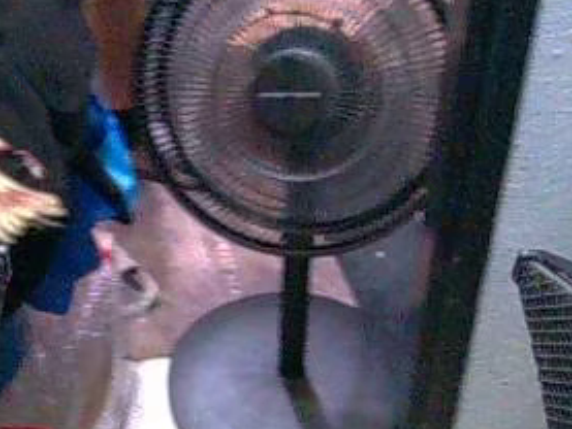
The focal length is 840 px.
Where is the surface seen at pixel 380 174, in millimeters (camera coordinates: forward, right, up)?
(831, 90, 40)

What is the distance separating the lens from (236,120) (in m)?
0.854

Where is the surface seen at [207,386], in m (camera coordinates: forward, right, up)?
(1.104, -0.106, -0.227)

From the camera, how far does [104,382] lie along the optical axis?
0.994 meters

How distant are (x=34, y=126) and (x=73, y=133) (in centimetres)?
3.5

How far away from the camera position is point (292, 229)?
2.838 feet

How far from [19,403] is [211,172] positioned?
12.08 inches

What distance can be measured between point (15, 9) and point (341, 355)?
0.684 metres

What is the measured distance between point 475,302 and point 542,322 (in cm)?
60.7

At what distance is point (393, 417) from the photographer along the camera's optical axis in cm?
106.7

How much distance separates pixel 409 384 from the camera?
31.67 inches

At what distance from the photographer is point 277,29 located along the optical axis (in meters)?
0.825

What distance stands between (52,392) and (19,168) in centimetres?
34.3

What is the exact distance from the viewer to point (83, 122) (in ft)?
2.022

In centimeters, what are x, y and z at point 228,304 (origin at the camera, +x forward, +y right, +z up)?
(122.1, -8.8, -13.0)

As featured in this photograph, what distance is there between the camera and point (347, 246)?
85.9 cm

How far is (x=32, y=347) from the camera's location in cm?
82.1

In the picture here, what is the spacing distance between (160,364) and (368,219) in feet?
1.476
